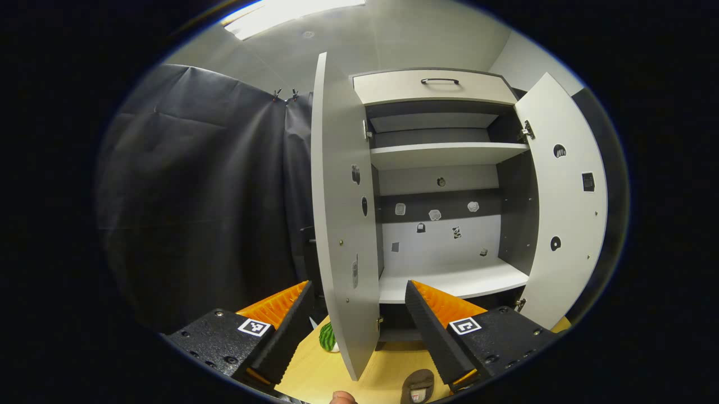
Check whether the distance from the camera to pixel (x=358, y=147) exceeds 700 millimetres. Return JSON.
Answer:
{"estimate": false}
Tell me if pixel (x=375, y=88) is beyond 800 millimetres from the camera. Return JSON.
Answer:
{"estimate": false}
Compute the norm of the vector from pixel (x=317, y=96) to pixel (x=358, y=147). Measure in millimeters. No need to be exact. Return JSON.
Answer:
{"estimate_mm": 153}
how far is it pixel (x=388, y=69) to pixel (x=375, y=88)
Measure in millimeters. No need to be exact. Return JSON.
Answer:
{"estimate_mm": 99}
